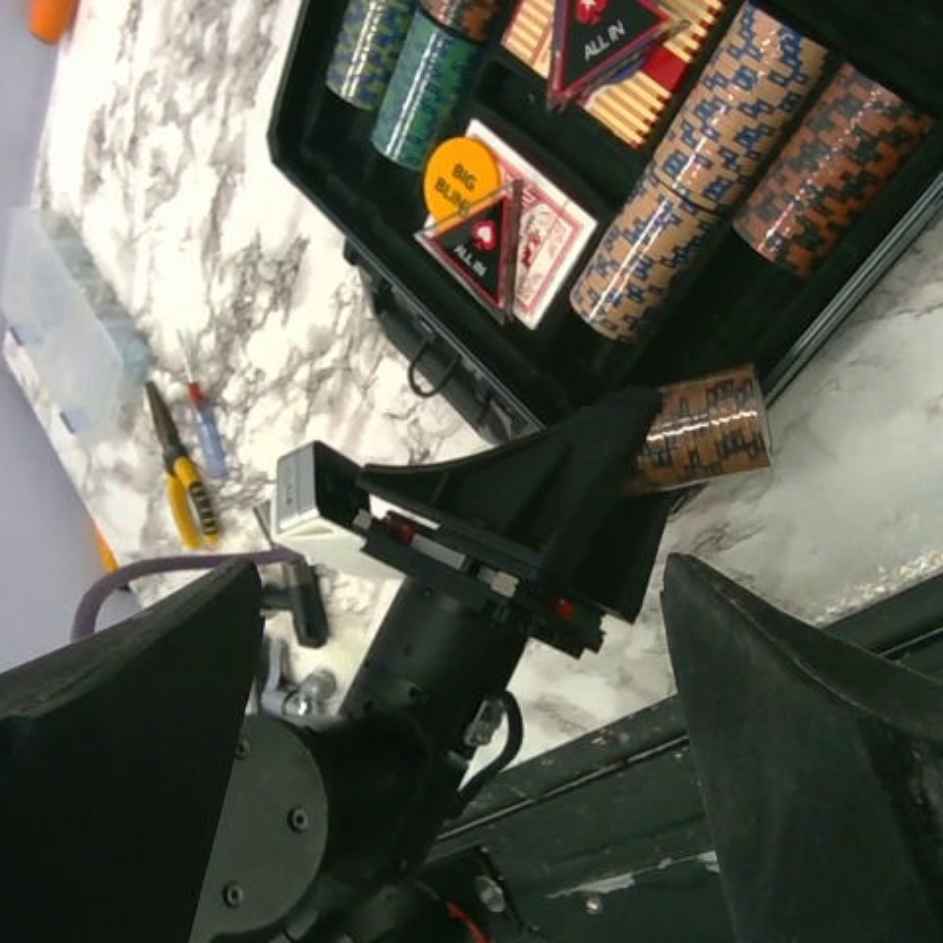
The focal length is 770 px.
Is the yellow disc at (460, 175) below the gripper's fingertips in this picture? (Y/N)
N

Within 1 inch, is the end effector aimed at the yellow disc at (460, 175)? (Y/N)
N

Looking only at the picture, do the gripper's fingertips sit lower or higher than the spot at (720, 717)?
higher

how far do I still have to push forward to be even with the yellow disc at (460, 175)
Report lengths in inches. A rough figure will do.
11 inches

